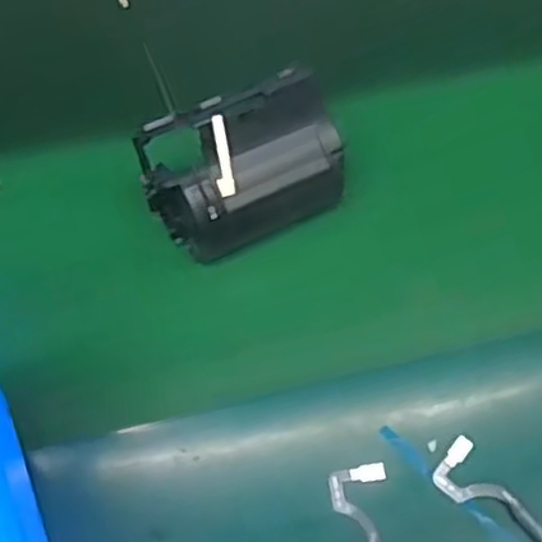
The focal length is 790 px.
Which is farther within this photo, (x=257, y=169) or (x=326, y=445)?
(x=257, y=169)

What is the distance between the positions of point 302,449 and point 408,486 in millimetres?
35

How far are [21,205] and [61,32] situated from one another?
0.11m

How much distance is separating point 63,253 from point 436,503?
6.51 inches

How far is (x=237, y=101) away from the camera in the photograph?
29.1cm

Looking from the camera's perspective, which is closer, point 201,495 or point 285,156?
point 201,495

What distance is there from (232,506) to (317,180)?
0.12 metres

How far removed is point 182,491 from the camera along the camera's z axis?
245 millimetres

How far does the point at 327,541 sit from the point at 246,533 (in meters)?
0.03

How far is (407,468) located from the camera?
24.8 cm

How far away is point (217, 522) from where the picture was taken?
241 millimetres

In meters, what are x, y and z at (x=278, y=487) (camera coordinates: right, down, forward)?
(0.002, 0.067, 0.246)

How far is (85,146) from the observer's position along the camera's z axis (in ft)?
1.14

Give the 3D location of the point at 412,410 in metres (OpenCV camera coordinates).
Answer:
(0.046, 0.045, 0.257)

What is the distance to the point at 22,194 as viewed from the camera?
0.33m

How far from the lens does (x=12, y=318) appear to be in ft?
0.92

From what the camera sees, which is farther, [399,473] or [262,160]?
[262,160]

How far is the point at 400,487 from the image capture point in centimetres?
24.5

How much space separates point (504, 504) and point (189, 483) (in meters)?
0.10

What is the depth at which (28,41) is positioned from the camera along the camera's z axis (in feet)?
1.24

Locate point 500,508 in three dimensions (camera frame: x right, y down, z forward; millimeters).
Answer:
(70, 73, 242)
